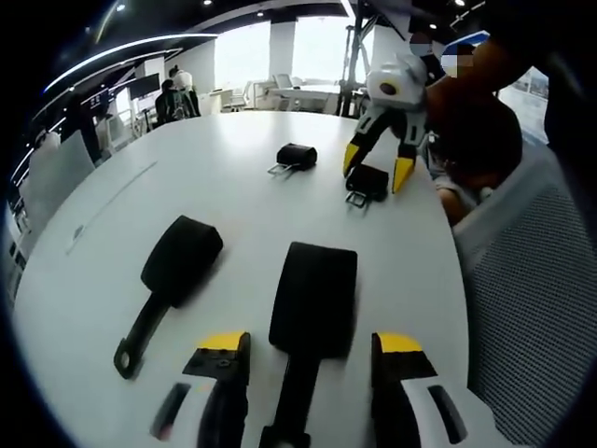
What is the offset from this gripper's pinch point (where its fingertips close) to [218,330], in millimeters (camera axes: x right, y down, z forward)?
(-68, 8, 6)

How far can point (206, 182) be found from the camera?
0.250 metres

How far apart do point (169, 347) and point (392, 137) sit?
0.572m

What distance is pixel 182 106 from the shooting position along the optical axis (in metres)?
1.810

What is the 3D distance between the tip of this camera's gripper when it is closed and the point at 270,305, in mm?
40

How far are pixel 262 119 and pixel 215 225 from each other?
45.6 cm

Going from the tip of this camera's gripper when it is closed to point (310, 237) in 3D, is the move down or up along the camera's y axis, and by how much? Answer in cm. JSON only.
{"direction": "up", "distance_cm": 6.0}

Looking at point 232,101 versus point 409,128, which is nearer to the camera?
point 409,128

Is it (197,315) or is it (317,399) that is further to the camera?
(197,315)

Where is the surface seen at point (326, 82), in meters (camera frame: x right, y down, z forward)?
(0.390, -3.226, 3.133)

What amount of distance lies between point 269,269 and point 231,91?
173.30 inches

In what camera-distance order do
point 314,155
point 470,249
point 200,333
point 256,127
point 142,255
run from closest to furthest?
point 200,333 < point 142,255 < point 470,249 < point 314,155 < point 256,127

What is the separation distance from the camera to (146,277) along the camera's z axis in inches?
4.64

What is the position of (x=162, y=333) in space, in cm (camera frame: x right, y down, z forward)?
(-11.5, 7.5, 11.2)

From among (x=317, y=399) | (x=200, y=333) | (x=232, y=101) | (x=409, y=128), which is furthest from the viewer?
(x=232, y=101)

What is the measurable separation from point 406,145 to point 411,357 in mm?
241

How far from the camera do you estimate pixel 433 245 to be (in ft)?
0.605

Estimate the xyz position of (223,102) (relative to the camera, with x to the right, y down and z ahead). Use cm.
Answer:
(-170.9, -276.1, 302.2)

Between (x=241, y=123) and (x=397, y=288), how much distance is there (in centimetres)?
55.3

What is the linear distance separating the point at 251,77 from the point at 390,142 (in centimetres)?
458.9

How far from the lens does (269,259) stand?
0.167 metres

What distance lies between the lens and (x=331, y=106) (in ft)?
7.962

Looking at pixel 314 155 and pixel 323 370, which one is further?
pixel 314 155

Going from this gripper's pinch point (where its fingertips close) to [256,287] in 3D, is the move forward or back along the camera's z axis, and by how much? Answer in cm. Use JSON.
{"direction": "forward", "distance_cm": 3.2}

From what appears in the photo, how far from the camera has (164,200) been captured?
0.223 meters

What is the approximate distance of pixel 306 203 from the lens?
0.717ft

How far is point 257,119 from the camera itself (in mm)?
498
